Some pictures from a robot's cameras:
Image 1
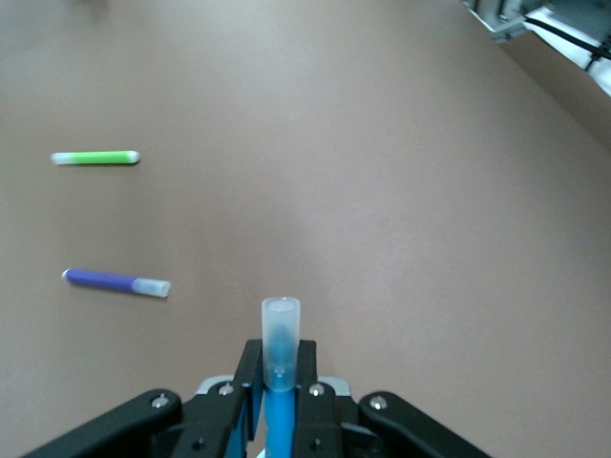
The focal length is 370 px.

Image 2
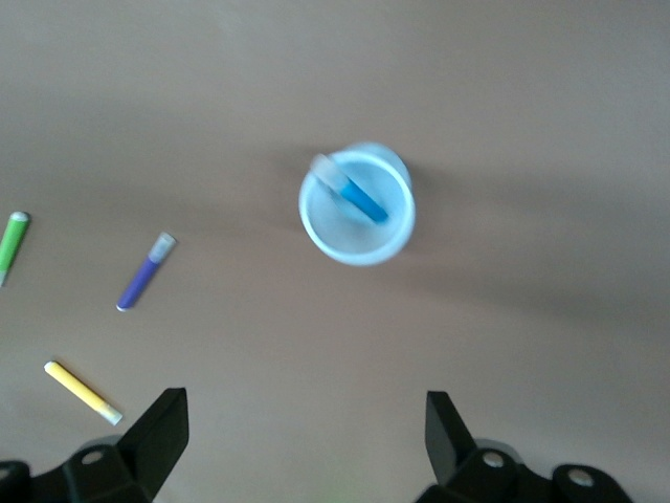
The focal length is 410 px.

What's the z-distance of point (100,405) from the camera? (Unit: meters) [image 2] Approx. 0.59 meters
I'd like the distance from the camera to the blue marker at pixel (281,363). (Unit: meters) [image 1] Approx. 0.14 meters
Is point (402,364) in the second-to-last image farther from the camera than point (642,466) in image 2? No
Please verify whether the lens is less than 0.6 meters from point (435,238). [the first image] Yes
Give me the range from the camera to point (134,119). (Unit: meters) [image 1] Approx. 0.51 meters
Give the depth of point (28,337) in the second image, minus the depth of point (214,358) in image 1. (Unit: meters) 0.24 meters
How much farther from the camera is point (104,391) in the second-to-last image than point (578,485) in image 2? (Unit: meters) 0.25 meters
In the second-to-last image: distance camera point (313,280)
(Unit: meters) Approx. 0.35 meters
